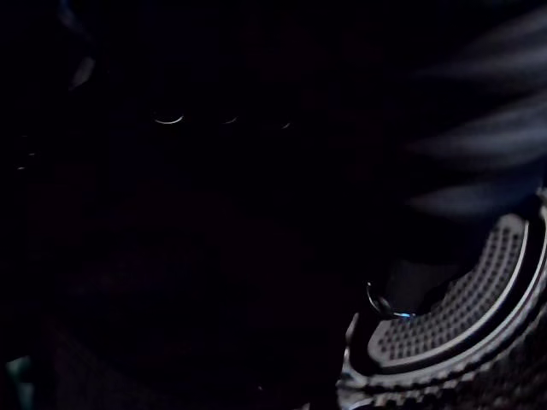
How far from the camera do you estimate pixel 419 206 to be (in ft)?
0.232

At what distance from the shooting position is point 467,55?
0.062 m

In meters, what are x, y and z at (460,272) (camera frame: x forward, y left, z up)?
(0.089, -0.062, -0.020)

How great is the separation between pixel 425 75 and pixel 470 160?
1.09 inches

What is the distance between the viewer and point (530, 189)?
0.069 m

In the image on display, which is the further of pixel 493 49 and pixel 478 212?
pixel 478 212

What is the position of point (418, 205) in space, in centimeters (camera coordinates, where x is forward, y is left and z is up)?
(7.1, -3.8, 0.2)

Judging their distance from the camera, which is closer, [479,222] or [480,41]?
[480,41]

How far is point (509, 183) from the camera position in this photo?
0.072 metres

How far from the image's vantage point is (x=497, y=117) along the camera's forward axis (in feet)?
0.220

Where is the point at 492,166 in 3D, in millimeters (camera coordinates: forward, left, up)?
(75, -61, 13)

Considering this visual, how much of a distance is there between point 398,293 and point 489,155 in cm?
5.1

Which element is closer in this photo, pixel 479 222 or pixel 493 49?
pixel 493 49

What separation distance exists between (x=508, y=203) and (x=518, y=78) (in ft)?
0.113

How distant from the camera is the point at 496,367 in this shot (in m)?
0.133

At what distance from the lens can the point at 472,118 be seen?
0.222 feet

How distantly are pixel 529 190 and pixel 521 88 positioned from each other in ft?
0.087

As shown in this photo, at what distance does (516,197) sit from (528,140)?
1.6cm

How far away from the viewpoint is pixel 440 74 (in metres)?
0.066

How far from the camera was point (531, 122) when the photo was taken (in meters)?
0.066
